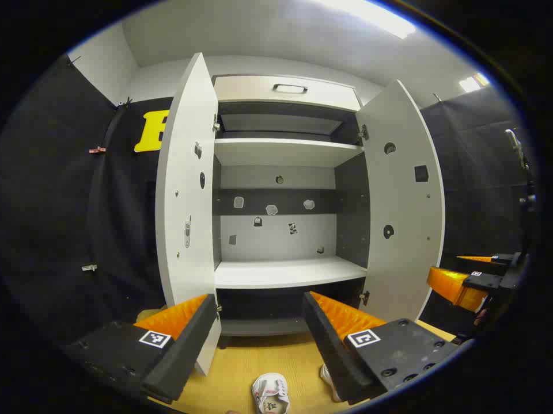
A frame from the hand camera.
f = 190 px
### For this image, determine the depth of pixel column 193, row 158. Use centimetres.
30cm

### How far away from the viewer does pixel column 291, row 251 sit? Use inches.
30in

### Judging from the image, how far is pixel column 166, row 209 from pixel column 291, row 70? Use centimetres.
141cm

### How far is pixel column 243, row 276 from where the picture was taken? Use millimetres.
496mm

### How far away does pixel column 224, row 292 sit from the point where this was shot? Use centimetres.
68cm

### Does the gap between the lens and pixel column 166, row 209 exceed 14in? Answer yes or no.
no

